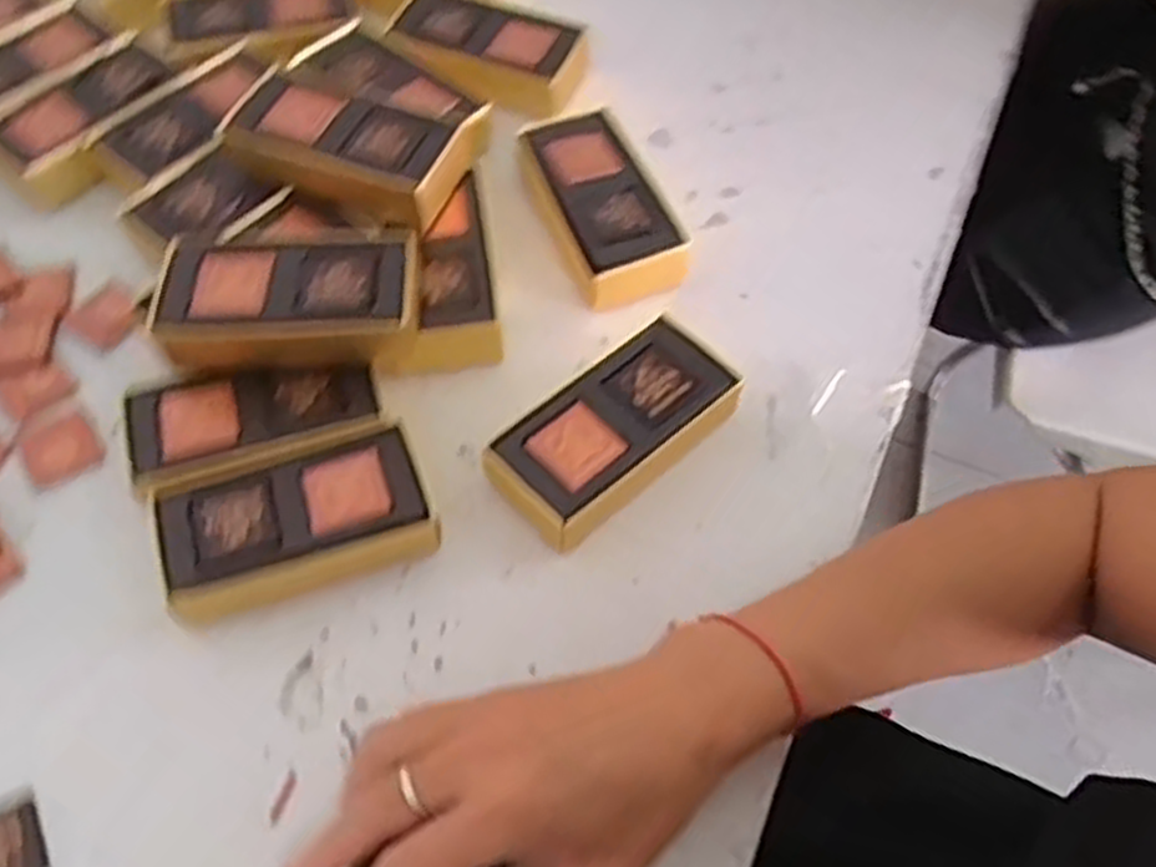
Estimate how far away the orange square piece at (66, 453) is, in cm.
46.6
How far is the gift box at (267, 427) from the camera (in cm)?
45.6
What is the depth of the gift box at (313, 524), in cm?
42.7
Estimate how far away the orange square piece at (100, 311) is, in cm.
49.9
